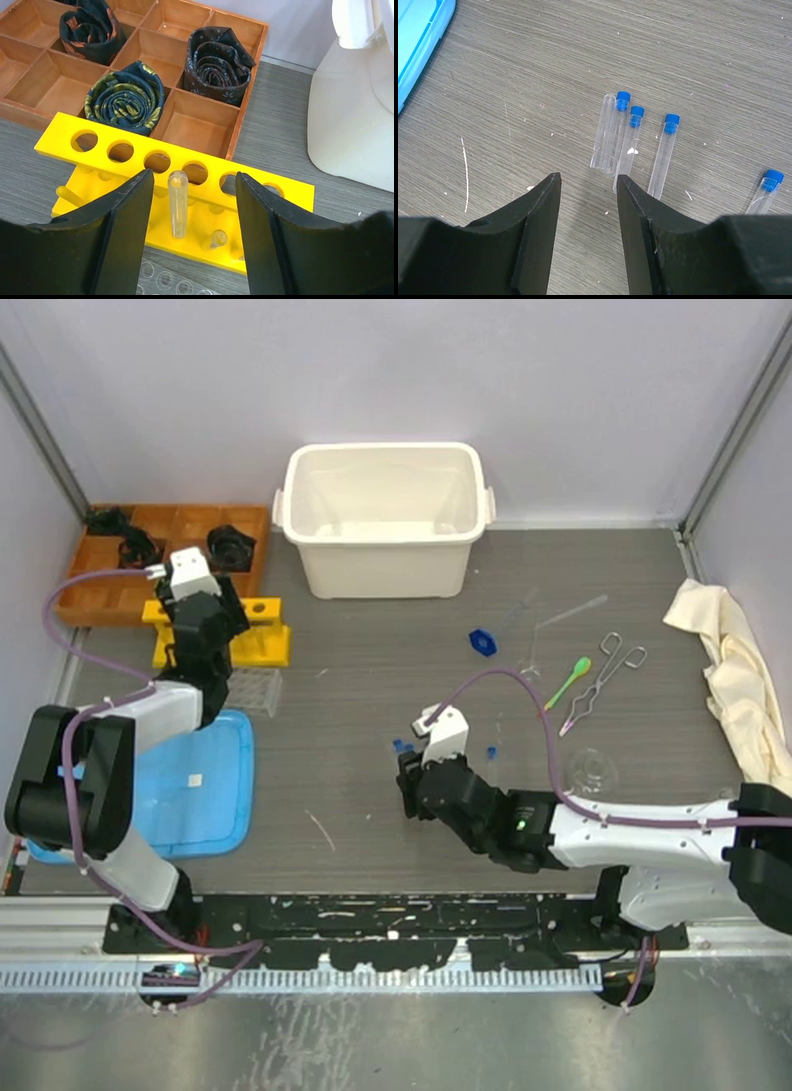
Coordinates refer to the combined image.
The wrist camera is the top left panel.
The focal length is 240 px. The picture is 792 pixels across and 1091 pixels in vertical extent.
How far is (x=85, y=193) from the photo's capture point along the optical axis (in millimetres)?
253

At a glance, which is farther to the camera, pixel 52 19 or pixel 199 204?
pixel 52 19

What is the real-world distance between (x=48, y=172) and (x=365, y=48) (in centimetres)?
34.1

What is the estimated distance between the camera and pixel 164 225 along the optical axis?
0.247 meters

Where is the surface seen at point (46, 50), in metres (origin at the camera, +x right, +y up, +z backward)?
(-0.186, 0.121, -0.294)

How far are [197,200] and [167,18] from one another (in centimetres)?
33.0

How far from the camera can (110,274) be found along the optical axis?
7.8 centimetres

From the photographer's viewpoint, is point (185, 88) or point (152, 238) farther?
point (185, 88)

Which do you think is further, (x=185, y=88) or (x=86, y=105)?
(x=185, y=88)

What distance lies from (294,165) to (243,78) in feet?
0.420

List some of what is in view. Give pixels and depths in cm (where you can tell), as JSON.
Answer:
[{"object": "rack", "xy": [289, 192], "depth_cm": 19.3}, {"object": "tube", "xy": [178, 206]}]

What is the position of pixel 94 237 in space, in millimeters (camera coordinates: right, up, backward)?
(-28, -24, -64)

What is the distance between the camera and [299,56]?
40.4 cm

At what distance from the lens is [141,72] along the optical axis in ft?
0.888

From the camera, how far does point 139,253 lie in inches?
4.54

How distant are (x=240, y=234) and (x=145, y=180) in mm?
160

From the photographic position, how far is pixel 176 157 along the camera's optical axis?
19.8 cm

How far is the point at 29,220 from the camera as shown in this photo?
0.820 ft
